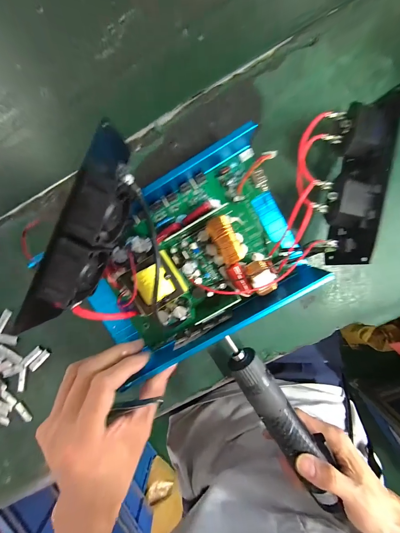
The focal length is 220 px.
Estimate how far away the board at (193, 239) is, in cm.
19.9
